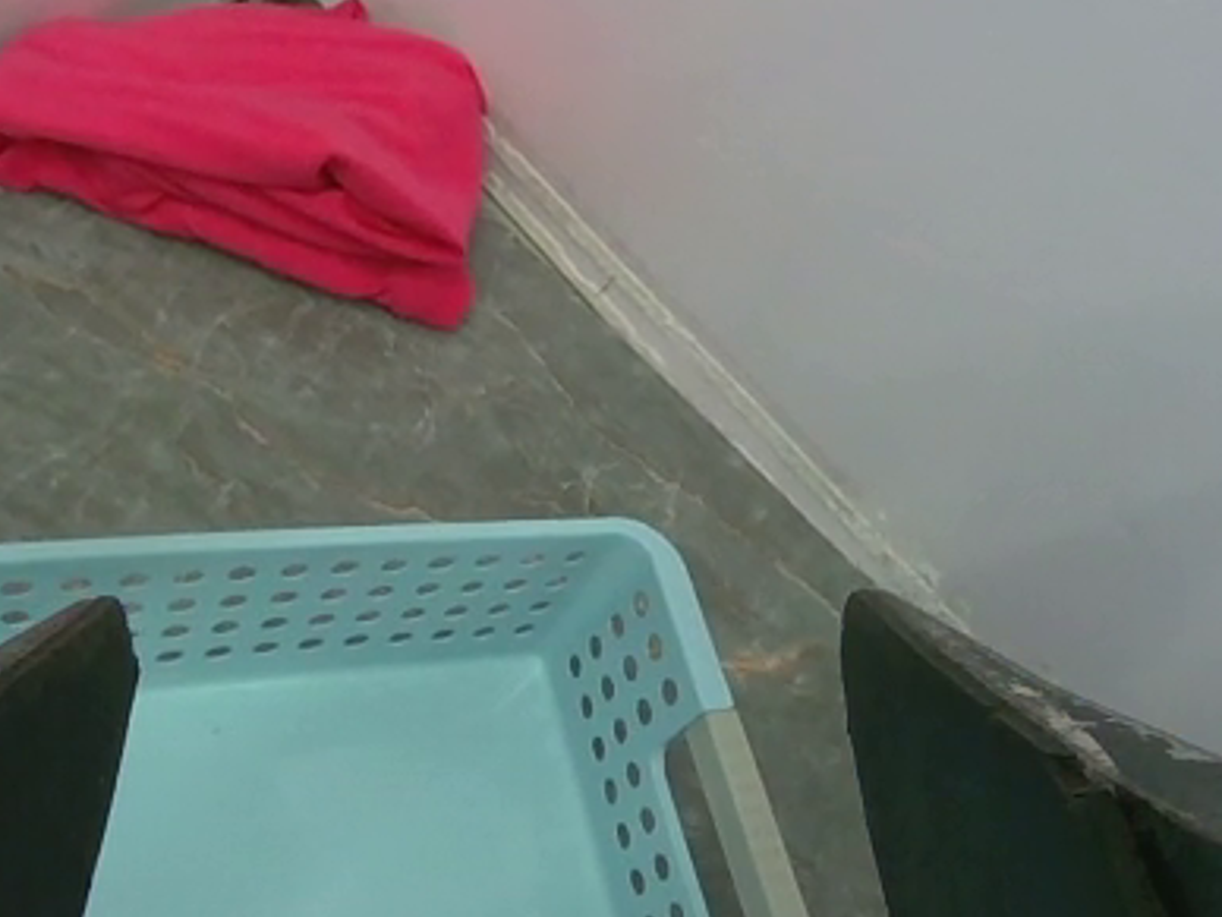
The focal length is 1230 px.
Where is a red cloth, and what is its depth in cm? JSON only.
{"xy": [303, 140], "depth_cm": 45.9}
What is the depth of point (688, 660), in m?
0.36
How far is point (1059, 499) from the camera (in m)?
0.45
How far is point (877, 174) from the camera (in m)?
0.45
